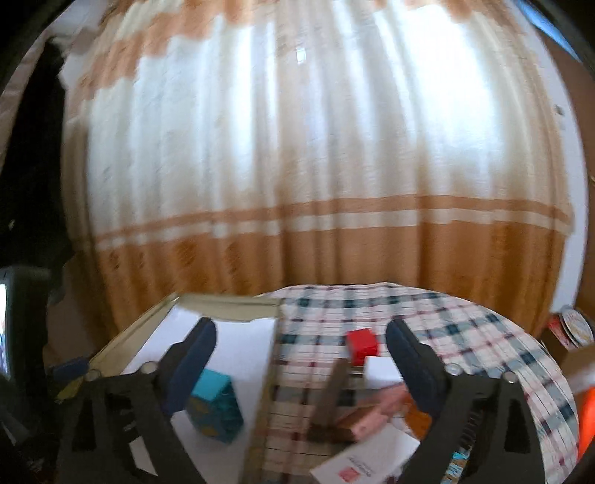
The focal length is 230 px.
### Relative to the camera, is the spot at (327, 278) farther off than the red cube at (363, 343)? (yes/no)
Yes

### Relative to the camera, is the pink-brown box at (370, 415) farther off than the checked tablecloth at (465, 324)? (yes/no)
No

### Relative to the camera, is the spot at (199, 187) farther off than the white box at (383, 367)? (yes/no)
Yes

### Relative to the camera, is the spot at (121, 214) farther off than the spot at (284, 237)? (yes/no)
Yes

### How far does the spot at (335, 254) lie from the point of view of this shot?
51.3 centimetres from the camera.

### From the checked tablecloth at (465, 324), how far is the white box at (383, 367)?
~17.4 centimetres

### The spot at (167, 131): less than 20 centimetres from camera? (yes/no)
No

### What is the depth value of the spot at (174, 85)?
48.4 centimetres.

